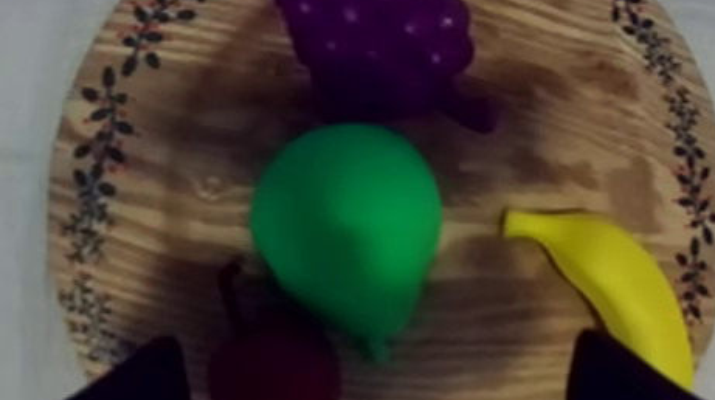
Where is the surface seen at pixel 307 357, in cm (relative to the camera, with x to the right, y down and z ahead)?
(-1.7, 5.2, 19.4)

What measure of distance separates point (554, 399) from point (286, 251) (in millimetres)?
137

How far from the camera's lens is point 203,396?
0.716 feet

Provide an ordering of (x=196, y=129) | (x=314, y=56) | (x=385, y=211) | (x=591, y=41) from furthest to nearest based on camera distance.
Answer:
(x=591, y=41)
(x=196, y=129)
(x=314, y=56)
(x=385, y=211)

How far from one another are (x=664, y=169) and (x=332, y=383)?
178 millimetres

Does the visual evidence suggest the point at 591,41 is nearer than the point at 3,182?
No

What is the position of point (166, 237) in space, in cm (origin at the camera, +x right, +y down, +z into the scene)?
(-7.3, 1.4, 22.3)

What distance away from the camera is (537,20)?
0.25 metres

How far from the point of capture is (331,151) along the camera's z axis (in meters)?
0.19

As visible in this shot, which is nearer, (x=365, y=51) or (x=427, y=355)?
(x=365, y=51)

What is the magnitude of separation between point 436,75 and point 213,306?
120 mm

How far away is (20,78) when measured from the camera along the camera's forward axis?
22.2cm

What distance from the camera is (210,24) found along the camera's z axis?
230 millimetres

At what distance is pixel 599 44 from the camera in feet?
0.83

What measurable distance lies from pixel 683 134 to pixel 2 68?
0.31m

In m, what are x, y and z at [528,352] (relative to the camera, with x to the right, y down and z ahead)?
(0.072, 0.065, 0.243)

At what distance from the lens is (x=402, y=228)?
0.19 m

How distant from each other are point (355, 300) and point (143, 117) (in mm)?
110

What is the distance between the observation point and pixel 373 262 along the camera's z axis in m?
0.19

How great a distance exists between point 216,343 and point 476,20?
171 mm

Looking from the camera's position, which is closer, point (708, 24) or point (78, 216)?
point (78, 216)

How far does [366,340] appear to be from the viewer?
0.723 ft

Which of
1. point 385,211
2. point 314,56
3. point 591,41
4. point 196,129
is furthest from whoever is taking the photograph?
point 591,41
